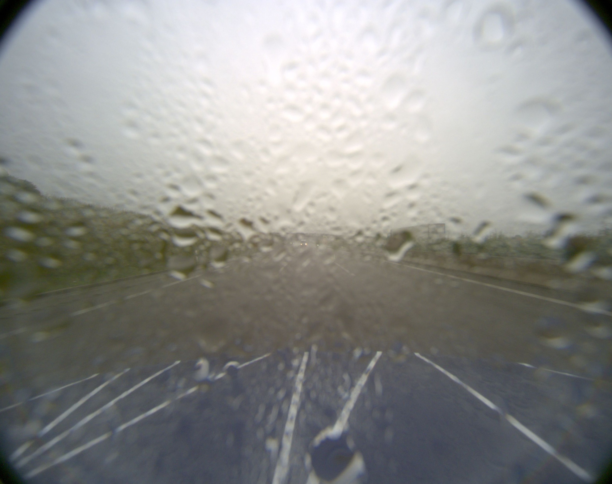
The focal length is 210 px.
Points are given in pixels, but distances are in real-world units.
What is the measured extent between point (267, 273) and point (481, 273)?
9.78 m

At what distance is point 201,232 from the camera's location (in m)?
33.2

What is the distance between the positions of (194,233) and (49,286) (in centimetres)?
2158

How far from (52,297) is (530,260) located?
16.8 m

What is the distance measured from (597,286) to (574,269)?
57 cm

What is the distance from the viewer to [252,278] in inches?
405

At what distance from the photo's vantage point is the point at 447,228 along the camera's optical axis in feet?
99.5

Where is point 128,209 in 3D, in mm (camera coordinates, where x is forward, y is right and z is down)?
(34079, -28342, -5463)

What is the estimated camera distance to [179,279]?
1067cm

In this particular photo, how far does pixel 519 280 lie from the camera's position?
23.1 feet

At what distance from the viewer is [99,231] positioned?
607 inches

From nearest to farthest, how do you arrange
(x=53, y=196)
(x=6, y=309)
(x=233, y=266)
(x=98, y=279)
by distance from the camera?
(x=6, y=309) → (x=98, y=279) → (x=233, y=266) → (x=53, y=196)

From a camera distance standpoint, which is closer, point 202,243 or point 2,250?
point 2,250

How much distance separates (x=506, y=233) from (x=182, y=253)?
942 inches

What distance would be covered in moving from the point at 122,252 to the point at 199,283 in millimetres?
10020

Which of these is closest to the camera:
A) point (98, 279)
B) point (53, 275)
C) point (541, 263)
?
point (541, 263)

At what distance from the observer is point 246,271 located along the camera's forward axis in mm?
12703

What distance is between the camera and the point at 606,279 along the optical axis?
16.6 feet

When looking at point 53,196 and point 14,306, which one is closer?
point 14,306

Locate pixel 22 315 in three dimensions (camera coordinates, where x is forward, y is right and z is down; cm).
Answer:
(546, -723, 180)

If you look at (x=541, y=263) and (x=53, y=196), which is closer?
(x=541, y=263)

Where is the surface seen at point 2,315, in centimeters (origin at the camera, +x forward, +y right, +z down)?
(552, -783, 182)

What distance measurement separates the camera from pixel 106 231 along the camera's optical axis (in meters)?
16.2
